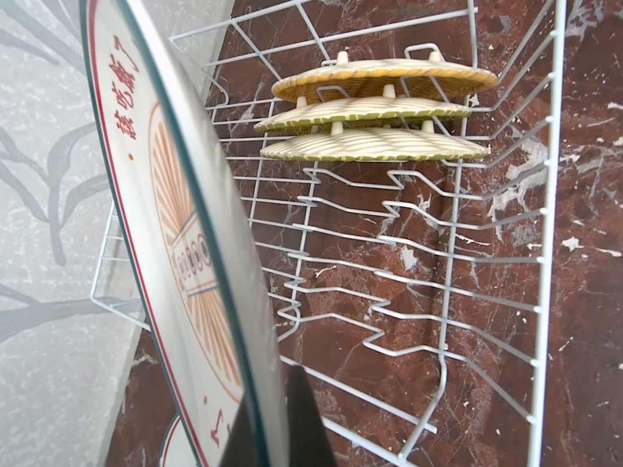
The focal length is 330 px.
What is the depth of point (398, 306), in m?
0.320
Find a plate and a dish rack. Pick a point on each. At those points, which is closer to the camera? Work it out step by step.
Plate: at (361, 77), depth ≈ 21.6 cm
Dish rack: at (455, 225), depth ≈ 29.7 cm
Depths: 21.6 < 29.7
Answer: plate
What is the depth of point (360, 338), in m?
0.334
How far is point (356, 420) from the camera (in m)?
0.320
